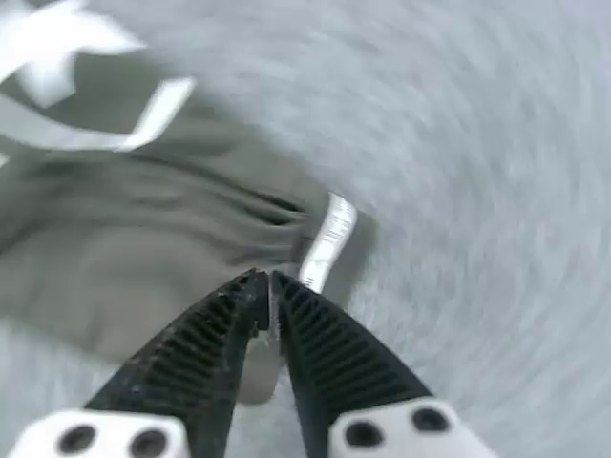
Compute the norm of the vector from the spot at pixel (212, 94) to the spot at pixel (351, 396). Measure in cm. 14.8
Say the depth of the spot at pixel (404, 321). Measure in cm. 23.8
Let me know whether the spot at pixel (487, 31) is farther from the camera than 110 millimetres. Yep.
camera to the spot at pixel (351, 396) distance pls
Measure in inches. 3.3
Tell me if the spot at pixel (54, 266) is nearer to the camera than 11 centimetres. Nope.
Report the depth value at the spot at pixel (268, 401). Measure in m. 0.222
